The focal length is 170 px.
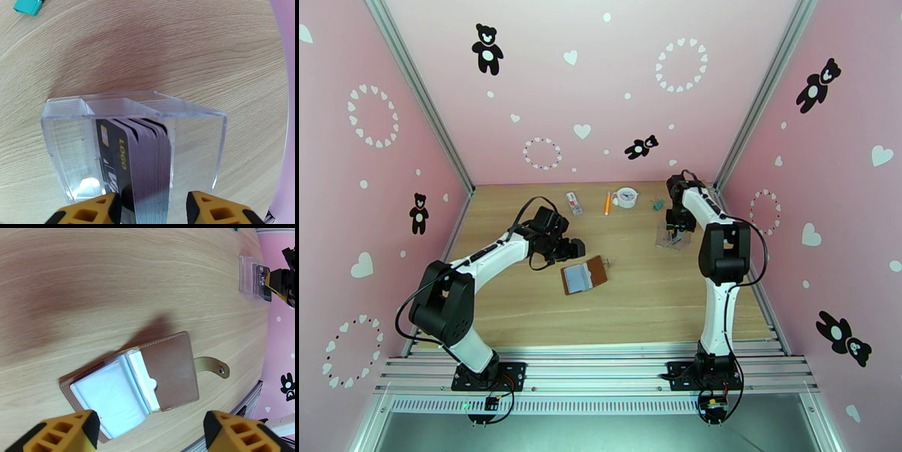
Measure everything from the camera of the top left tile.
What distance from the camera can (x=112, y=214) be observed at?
0.228 ft

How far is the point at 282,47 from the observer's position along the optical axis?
146 millimetres

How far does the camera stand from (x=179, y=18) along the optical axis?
12.1cm

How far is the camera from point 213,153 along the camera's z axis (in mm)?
159

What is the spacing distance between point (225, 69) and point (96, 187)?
0.542 feet

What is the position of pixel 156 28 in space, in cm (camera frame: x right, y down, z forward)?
(0.7, -6.7, 12.0)

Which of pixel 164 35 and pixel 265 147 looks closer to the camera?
pixel 164 35

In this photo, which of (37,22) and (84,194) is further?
(84,194)

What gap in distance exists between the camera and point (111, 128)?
81 millimetres

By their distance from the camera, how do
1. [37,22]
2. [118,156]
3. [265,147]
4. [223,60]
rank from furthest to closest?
[265,147]
[223,60]
[37,22]
[118,156]

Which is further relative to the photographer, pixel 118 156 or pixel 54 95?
pixel 54 95

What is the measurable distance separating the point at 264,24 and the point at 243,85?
9.0 cm

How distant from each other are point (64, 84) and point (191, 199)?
0.120 meters

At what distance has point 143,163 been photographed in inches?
2.77

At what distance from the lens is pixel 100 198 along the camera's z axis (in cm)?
7.6

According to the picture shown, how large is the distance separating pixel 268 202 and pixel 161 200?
1.085 ft

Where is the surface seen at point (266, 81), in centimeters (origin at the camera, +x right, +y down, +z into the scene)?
(13.9, -3.7, 15.2)

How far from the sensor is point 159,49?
4.92 inches

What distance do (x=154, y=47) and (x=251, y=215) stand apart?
0.129 meters

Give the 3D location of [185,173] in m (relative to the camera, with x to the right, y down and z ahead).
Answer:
(0.039, 0.063, 0.159)

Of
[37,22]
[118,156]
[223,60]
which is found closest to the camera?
[118,156]

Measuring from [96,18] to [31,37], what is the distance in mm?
61

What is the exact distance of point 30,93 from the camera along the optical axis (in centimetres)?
11.3
